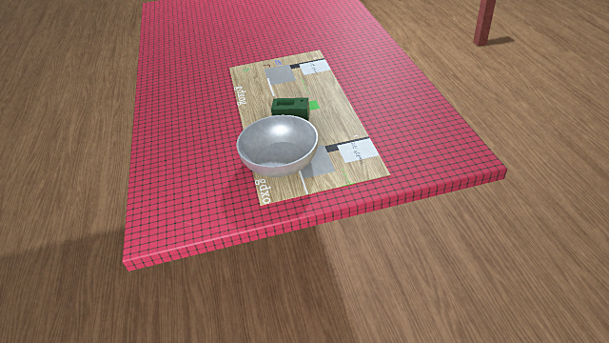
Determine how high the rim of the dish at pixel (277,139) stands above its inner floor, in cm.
4.5
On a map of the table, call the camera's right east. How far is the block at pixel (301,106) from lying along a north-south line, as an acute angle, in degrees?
81
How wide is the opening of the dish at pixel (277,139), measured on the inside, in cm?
14.1
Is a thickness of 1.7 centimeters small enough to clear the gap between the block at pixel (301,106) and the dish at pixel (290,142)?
Yes
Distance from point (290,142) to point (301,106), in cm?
8.1
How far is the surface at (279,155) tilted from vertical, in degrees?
90
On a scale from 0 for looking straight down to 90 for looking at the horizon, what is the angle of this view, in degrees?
47
